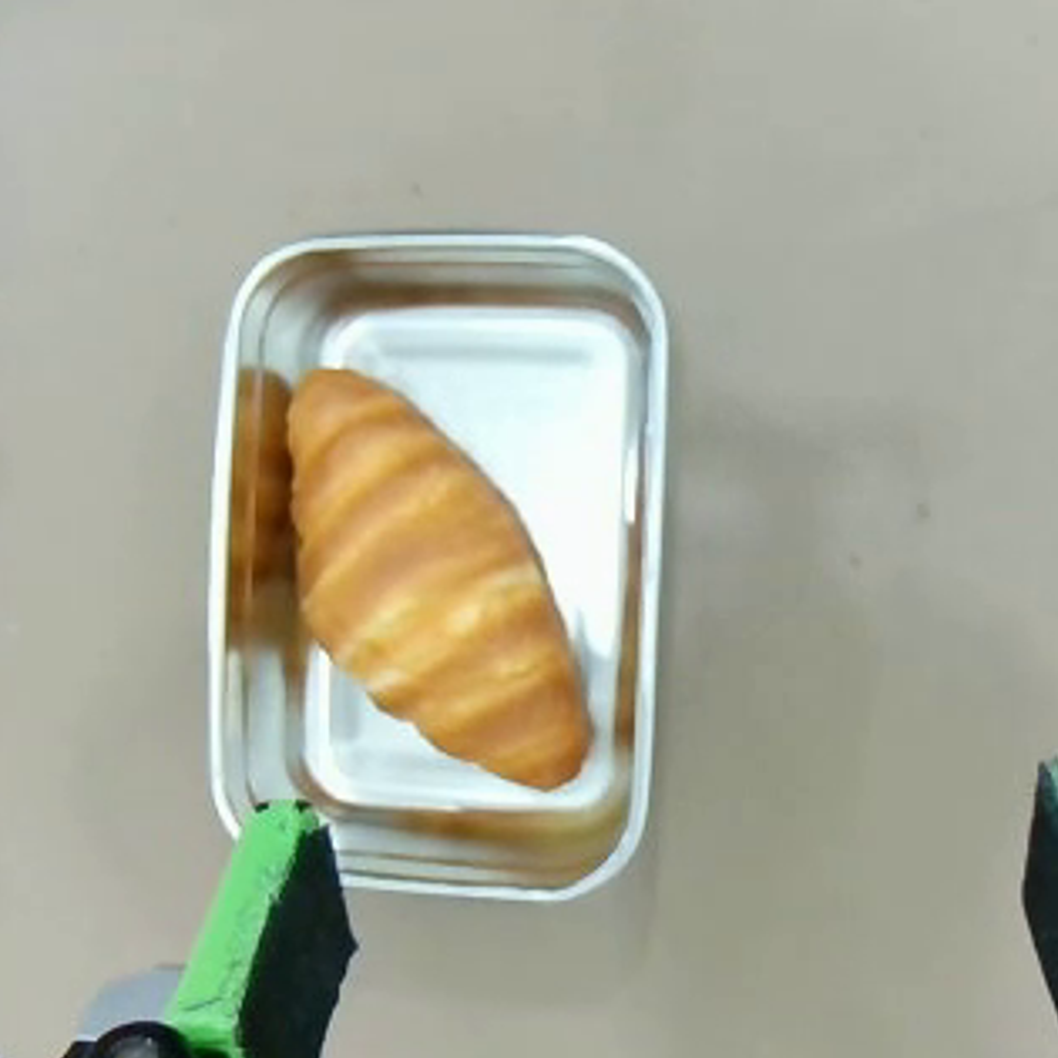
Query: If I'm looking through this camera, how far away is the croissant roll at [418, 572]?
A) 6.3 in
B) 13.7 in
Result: B) 13.7 in
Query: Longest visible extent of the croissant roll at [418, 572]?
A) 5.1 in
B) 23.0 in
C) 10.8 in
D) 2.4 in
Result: A) 5.1 in
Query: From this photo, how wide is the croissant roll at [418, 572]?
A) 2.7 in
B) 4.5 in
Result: A) 2.7 in
